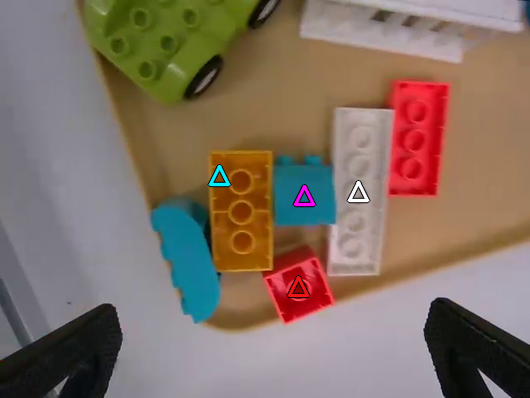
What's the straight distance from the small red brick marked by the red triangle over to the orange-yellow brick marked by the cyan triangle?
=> 7.8cm.
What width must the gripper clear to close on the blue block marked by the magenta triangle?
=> 3.1cm.
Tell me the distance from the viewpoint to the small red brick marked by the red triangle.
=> 18.7cm.
